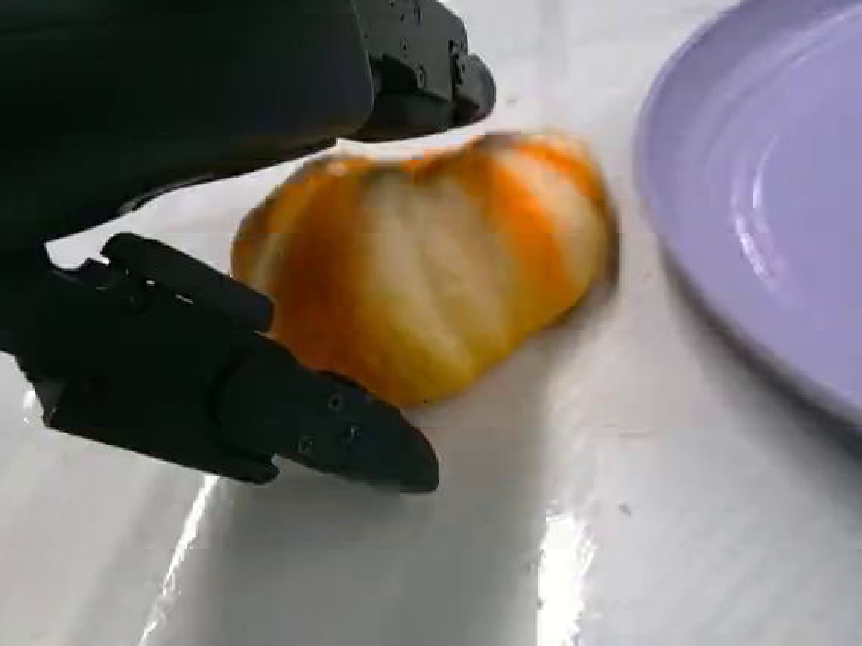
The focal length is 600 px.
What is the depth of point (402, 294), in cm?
14.3
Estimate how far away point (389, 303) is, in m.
0.142
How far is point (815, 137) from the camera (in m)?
0.170
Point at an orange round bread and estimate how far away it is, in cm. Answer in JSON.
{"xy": [408, 272], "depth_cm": 14.4}
